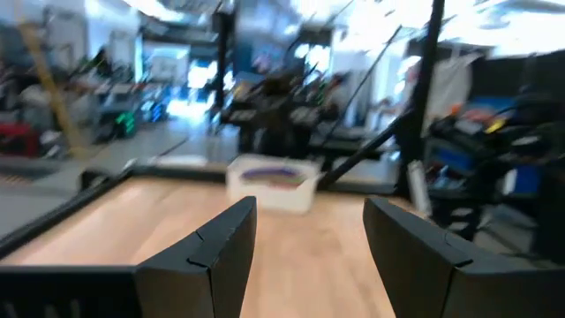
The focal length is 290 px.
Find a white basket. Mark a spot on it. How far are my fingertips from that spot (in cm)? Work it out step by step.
Where the fingertips would meet: at (311, 212), depth ≈ 11.0 cm
White basket: at (289, 199), depth ≈ 60.1 cm
Forward = object depth - fingertip depth = 60.1 - 11.0 = 49.1 cm
Right of the fingertips ≈ -0.1 cm
Down from the fingertips ≈ 5.9 cm
Straight-line distance = √(forward² + right² + down²) = √(49.1² + (-0.1)² + 5.9²) = 49.5 cm
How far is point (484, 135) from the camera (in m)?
0.77
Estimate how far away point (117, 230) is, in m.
0.48
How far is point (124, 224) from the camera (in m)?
0.50
